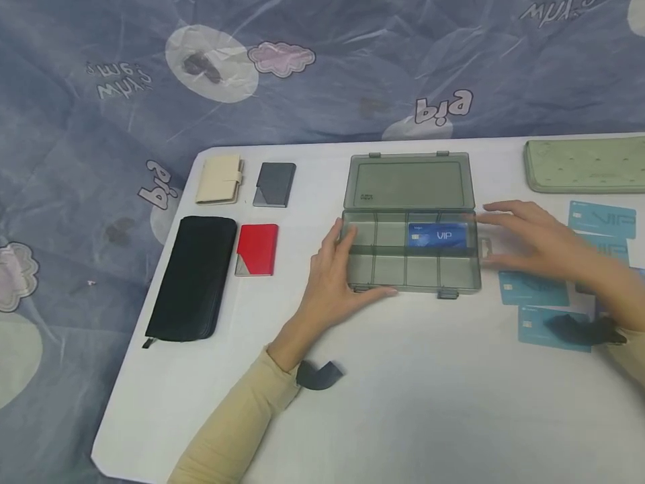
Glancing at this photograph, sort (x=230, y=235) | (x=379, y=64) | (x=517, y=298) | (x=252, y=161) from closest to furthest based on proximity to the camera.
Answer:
(x=517, y=298) → (x=379, y=64) → (x=230, y=235) → (x=252, y=161)

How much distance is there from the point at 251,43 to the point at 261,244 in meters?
0.32

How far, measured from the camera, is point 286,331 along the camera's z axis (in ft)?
1.40

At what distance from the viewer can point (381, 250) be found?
0.48m

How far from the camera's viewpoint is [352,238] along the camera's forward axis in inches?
17.65

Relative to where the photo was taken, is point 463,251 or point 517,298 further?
point 463,251

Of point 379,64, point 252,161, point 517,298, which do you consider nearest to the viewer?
point 517,298

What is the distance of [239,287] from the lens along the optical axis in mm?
518

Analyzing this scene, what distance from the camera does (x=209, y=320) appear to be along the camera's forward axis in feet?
1.60

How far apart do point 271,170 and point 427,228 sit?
1.004 ft

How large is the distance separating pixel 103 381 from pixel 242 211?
13.94 inches

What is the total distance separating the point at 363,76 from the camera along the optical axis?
0.47 m

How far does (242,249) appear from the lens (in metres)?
0.54

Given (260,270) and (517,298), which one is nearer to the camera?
(517,298)

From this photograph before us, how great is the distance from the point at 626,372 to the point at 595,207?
25.4 centimetres

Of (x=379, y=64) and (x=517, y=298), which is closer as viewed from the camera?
(x=517, y=298)

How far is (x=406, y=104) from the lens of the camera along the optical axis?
0.52 meters

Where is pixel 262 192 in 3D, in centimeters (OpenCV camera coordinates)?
(-10.6, -9.7, 57.9)

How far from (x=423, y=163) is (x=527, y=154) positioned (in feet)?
0.54

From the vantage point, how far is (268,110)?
56.0 cm

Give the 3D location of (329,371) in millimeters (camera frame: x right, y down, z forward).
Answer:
(10, 188, 415)

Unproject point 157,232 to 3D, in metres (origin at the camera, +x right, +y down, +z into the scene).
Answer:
(-0.303, -0.019, 0.619)

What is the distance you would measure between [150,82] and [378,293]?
0.51 m
